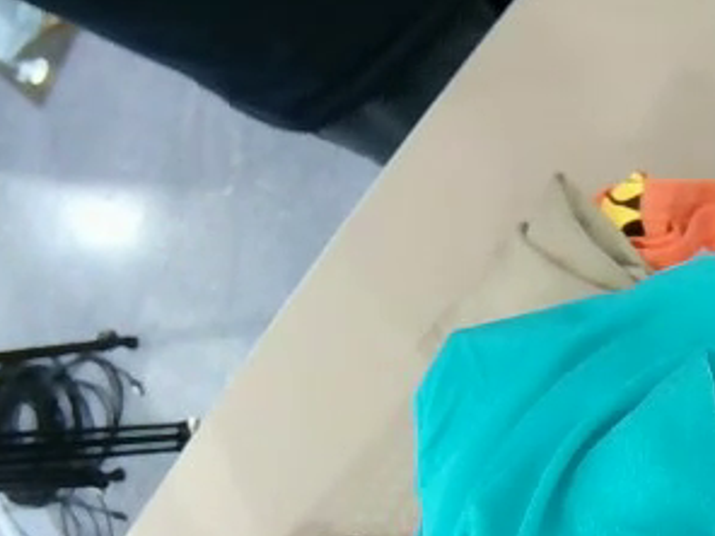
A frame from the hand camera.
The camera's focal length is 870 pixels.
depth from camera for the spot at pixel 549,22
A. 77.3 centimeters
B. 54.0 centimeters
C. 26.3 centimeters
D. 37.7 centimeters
B
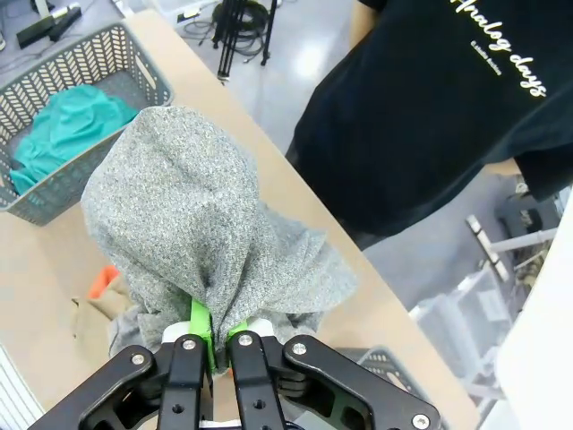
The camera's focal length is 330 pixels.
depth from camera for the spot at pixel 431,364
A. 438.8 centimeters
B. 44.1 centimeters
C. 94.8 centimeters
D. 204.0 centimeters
B
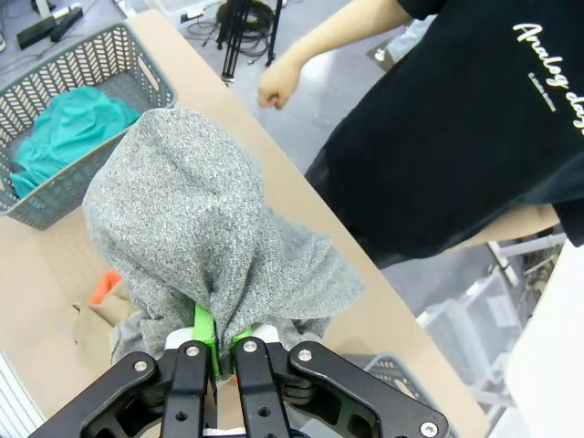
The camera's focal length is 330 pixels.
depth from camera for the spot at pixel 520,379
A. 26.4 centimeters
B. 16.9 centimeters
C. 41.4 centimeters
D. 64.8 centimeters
C
